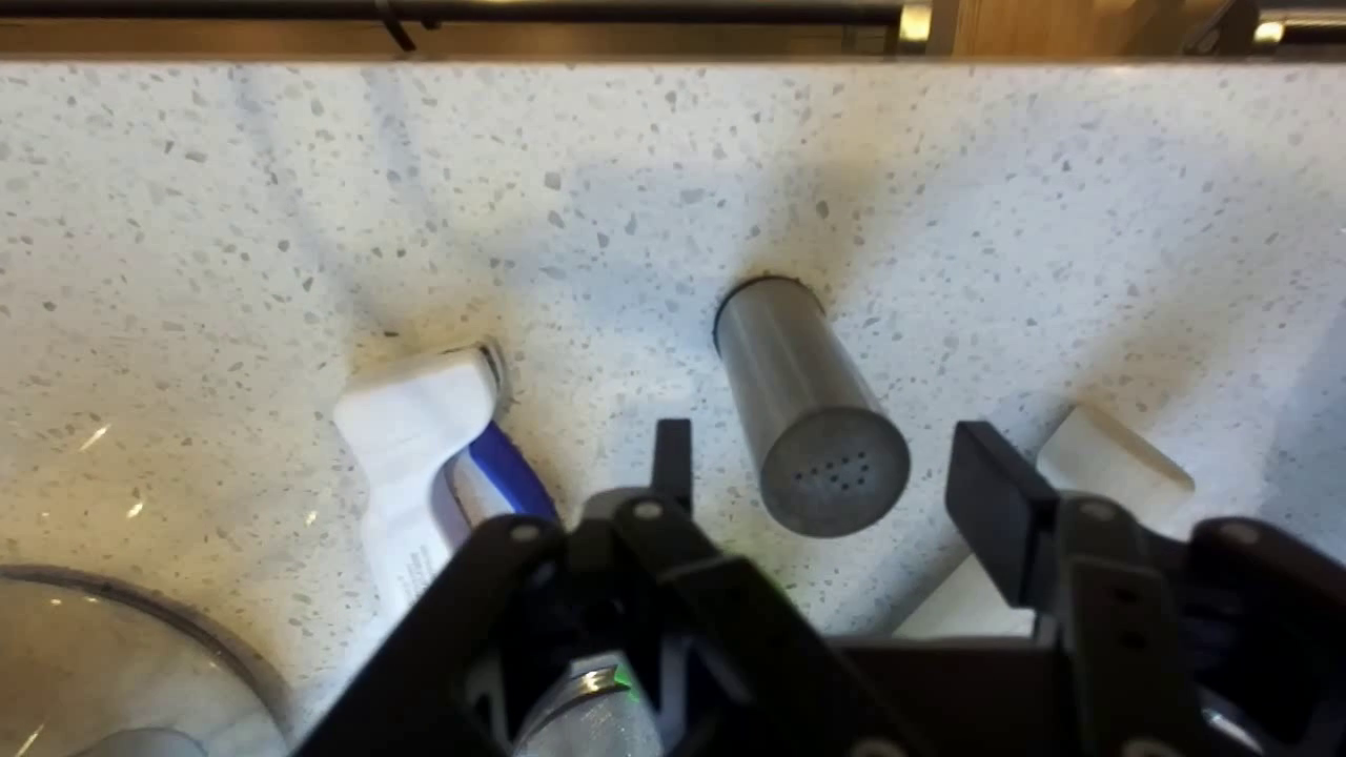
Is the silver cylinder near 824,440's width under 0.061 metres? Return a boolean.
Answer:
true
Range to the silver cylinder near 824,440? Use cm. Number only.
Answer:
15.6
